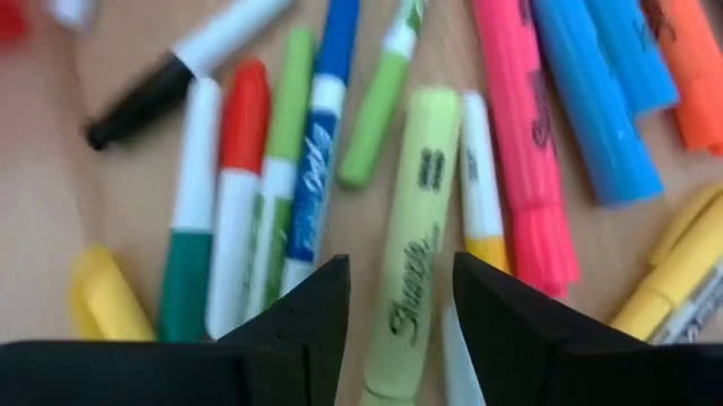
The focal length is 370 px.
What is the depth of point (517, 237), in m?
0.120
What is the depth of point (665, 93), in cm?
12.4
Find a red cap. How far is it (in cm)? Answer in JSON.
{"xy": [244, 118], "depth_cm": 12.0}
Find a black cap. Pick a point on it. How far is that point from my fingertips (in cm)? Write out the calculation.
Where the fingertips would meet: pixel (398, 266), depth ≈ 10.9 cm
Black cap: pixel (180, 68), depth ≈ 11.9 cm
Forward = object depth - fingertip depth = 11.9 - 10.9 = 1.0 cm
Right of the fingertips ≈ -7.1 cm
Down from the fingertips ≈ -6.3 cm
Total distance = sqrt(forward^2 + right^2 + down^2) = sqrt(1.0^2 + (-7.1)^2 + (-6.3)^2) = 9.5 cm
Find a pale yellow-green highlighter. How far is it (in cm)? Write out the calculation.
Position in the image: (412, 248)
Edges: (385, 244), (437, 252)
Span in the image = sqrt((437 - 385)^2 + (252 - 244)^2) = 53 px
True span ≈ 1.6 cm
Distance = focal length * true span / span in the image = 370 * 1.6 / 53 = 11.2 cm
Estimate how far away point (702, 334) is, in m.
0.127
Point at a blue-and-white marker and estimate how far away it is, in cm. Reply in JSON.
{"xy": [322, 147], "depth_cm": 12.0}
